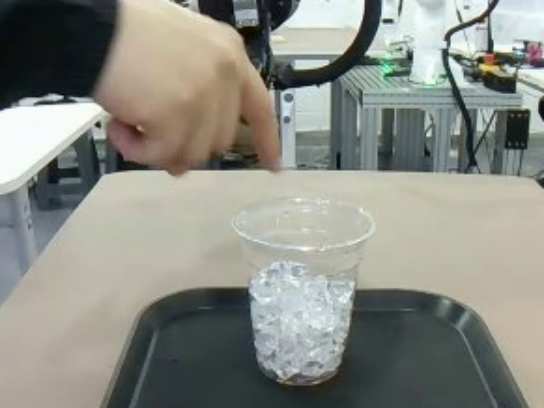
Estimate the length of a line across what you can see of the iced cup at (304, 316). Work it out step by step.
True size ≈ 12.7 cm
Edges: (304, 199), (304, 384)
Size in pixels = 384 − 199 = 185 px
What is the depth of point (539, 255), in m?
0.633
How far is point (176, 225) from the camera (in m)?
0.734
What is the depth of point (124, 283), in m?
0.605
